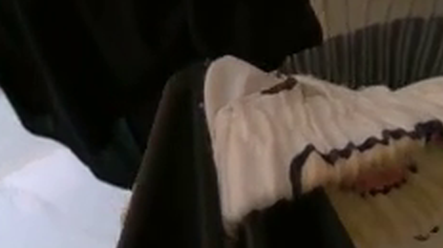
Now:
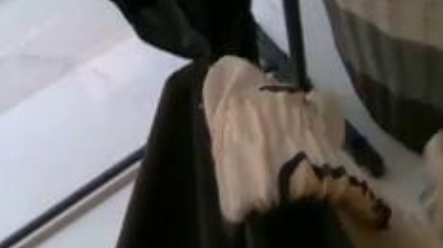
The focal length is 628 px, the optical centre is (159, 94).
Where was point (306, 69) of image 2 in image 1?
hidden
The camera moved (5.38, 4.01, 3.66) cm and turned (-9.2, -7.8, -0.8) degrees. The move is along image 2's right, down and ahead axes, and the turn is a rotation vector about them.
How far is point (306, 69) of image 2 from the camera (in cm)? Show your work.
Match in image 1: hidden, so can't triangulate
Depth: about 98.3 cm
